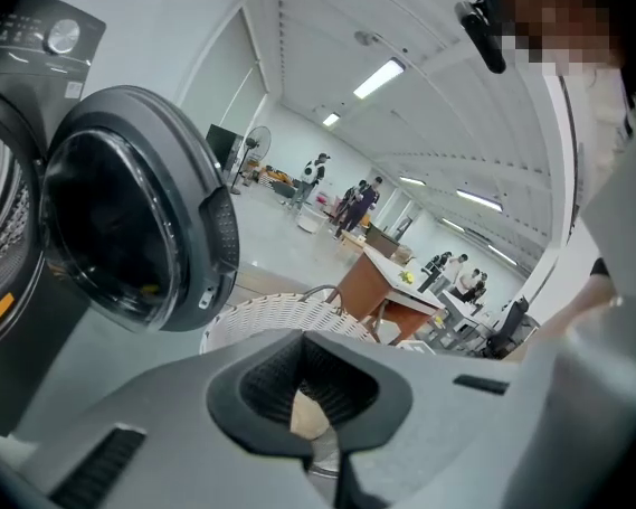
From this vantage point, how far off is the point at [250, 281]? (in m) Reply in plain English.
In this image, the depth of the point at [250, 281] is roughly 1.199 m.
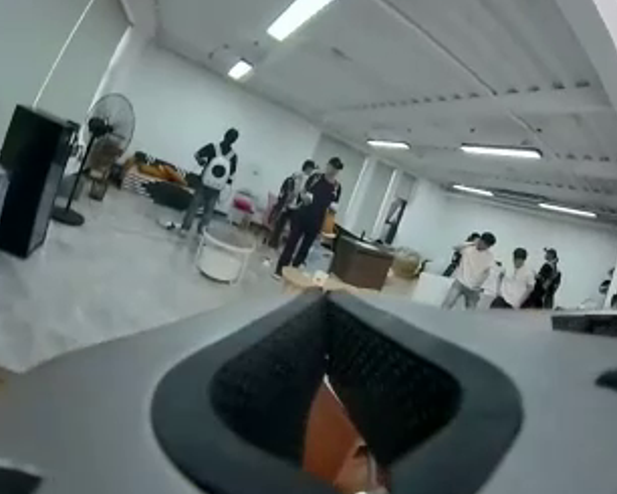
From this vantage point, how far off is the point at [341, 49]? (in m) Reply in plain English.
In this image, the depth of the point at [341, 49] is roughly 2.787 m.
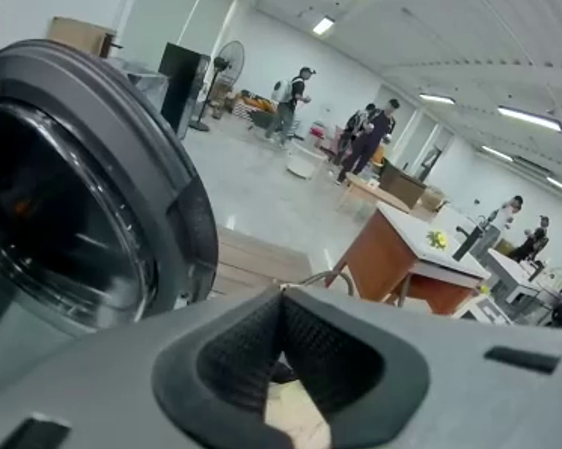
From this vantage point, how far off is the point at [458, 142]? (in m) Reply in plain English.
In this image, the depth of the point at [458, 142] is roughly 4.543 m.
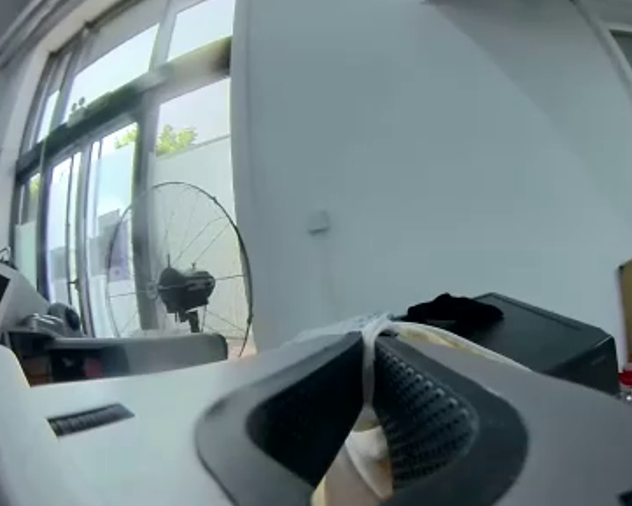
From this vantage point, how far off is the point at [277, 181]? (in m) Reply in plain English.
In this image, the depth of the point at [277, 181] is roughly 1.158 m.
